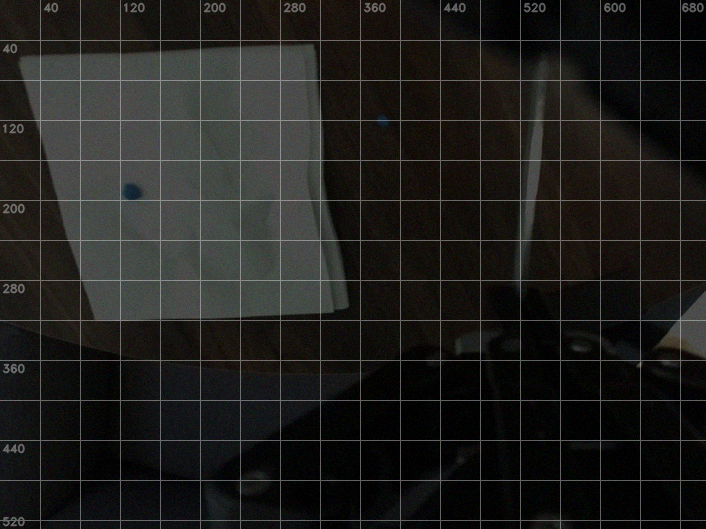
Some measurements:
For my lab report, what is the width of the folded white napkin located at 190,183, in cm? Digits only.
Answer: 12.1
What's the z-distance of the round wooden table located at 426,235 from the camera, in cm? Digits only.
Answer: 24.7
